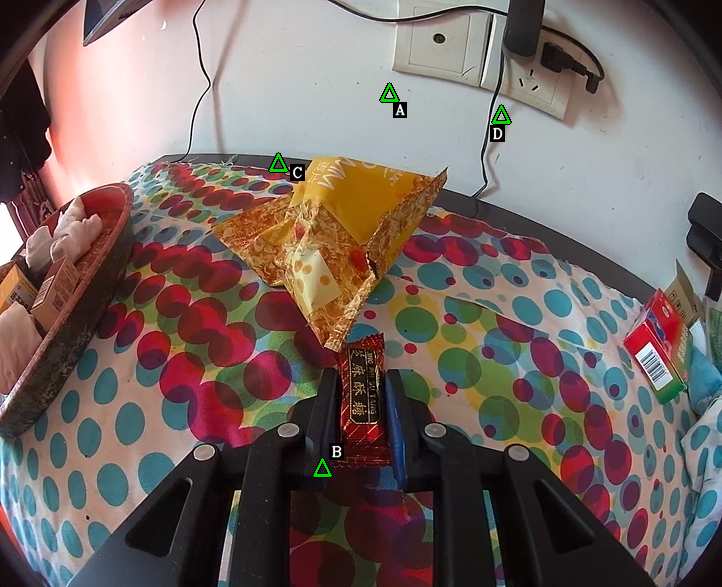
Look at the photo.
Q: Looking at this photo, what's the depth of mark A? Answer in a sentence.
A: The depth is 21.8 cm.
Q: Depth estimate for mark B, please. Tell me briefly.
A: About 6.8 cm.
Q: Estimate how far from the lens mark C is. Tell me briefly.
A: Approximately 29.8 cm.
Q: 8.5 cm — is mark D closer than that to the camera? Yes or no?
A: No.
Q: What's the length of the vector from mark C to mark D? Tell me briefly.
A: approx 25.7 cm
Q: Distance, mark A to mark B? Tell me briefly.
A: Approximately 30.3 cm.
